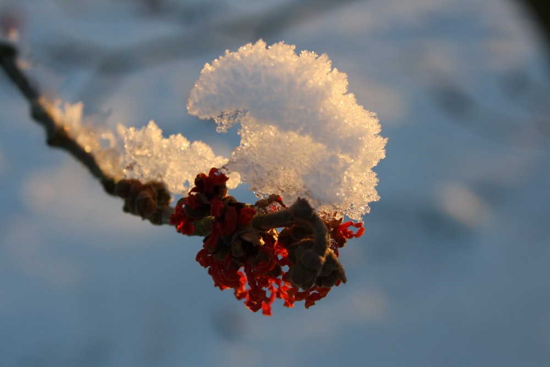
At what distance from the camera does the cluster of buds near (262, 246) appear?
A: 0.06 metres
B: 0.03 metres

A

The spot at pixel (342, 155) is how far from the camera?
A: 0.06 metres
B: 0.03 metres

A

From where this photo was taken, how far away is the spot at pixel (306, 153)?
A: 0.06 metres
B: 0.09 metres

A

Estimate depth: the spot at pixel (361, 124).
A: 0.06 metres
B: 0.03 metres
C: 0.10 metres

A

What distance separates the spot at pixel (296, 82) from the camera?
A: 0.06 metres
B: 0.03 metres
C: 0.02 metres

A

